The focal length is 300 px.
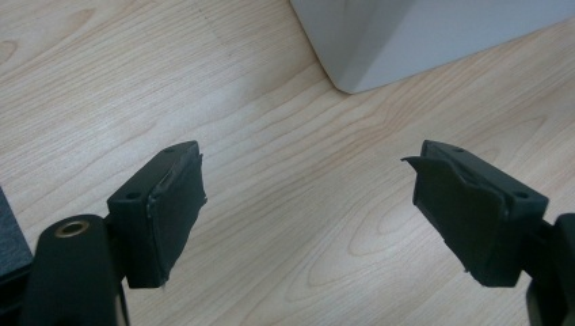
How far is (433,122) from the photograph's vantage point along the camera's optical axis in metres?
0.20

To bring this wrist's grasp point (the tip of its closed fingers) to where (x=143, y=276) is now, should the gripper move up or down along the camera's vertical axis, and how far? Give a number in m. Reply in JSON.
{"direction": "down", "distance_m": 0.021}

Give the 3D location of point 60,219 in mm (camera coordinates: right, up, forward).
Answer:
(-128, -32, 164)

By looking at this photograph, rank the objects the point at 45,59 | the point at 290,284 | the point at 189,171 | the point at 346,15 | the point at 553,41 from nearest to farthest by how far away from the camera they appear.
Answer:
the point at 189,171
the point at 346,15
the point at 290,284
the point at 45,59
the point at 553,41

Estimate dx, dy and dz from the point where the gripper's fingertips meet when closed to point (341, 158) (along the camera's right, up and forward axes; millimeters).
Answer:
(24, 11, 75)

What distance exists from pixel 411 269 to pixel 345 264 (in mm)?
40

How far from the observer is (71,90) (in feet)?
0.61

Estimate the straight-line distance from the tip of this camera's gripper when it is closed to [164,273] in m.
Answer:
0.06

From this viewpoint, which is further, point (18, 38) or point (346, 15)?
point (18, 38)

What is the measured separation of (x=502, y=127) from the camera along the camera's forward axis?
20.5 centimetres

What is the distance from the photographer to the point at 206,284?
163mm

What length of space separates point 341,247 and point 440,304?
0.217 feet

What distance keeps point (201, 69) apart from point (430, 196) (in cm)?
16.2

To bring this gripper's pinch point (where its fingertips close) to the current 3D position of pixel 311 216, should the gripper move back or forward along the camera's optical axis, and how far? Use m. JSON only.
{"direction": "forward", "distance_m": 0.064}

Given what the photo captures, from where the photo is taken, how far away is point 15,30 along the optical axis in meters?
0.19

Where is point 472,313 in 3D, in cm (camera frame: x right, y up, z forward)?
(10.8, -8.8, 17.1)

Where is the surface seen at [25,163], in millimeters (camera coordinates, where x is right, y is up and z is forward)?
(-153, 0, 170)

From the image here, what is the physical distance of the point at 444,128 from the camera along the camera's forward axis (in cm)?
20.0

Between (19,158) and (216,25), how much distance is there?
0.15 metres

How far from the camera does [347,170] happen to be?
18.7cm

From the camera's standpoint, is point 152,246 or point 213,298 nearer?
point 152,246

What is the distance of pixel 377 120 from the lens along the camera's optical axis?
19.8cm

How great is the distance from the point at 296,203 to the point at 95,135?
0.424 feet

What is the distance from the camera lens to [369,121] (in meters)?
0.20

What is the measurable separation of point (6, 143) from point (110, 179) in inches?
2.58

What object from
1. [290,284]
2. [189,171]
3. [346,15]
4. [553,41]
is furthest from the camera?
[553,41]
